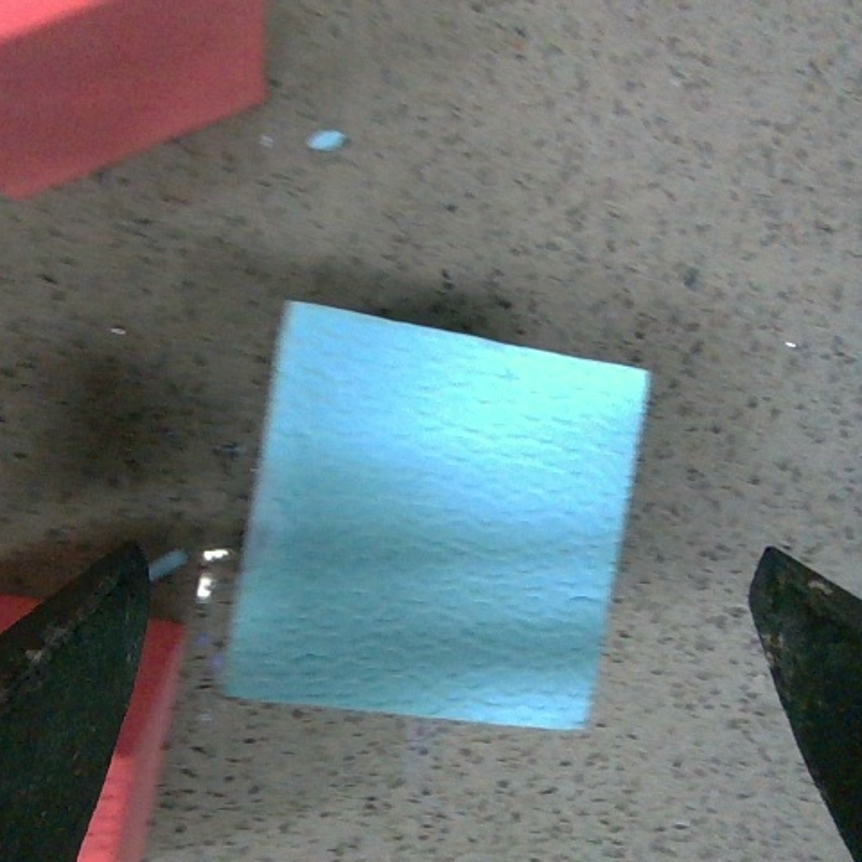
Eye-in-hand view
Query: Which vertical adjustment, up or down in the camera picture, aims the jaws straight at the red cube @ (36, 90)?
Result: Up.
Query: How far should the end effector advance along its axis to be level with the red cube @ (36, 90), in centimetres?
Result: 5.0cm.
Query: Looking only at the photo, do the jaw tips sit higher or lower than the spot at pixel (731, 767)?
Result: Higher.
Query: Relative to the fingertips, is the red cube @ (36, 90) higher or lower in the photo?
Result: Higher.
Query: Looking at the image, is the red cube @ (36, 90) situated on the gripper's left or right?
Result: Left.
